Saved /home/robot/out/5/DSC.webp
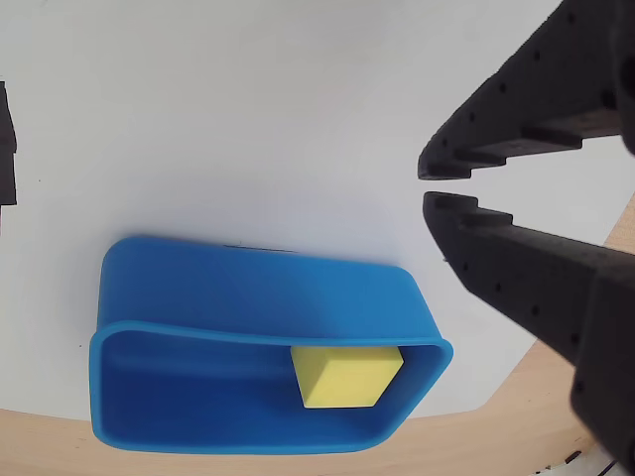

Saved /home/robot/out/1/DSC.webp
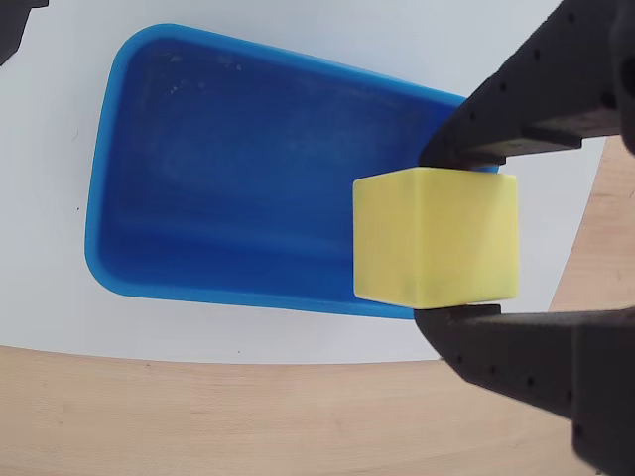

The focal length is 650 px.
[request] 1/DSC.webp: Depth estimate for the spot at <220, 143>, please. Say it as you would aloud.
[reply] twenty-three centimetres
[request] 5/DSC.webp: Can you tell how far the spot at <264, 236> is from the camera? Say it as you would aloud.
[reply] thirty-three centimetres
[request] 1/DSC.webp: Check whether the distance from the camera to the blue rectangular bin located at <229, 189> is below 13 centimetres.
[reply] no
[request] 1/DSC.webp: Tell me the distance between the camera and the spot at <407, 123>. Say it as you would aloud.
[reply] twenty-six centimetres
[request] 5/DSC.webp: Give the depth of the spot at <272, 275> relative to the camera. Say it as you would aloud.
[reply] thirty-one centimetres
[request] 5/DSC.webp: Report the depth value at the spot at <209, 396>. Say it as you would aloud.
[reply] thirty-eight centimetres
